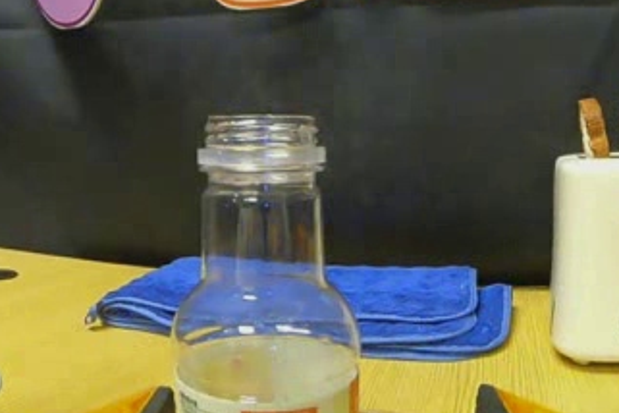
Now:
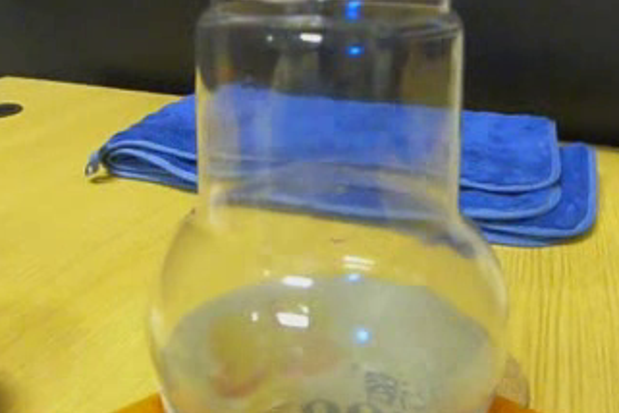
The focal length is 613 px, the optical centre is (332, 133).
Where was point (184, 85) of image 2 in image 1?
[157, 256]
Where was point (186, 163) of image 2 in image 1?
[168, 315]
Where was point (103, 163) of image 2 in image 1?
[98, 315]
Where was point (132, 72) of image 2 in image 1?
[111, 247]
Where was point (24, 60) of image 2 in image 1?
[10, 235]
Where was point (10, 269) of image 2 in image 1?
[33, 389]
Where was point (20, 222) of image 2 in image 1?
[34, 358]
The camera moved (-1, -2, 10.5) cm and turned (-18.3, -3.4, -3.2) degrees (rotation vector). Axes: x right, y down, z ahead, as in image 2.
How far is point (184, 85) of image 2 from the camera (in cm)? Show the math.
Match in image 1: (157, 256)
Lens distortion: too large to triangulate
Estimated depth ≈ 67.9 cm
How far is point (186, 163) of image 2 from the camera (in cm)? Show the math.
Match in image 1: (168, 315)
Lens distortion: too large to triangulate
Estimated depth ≈ 45.2 cm
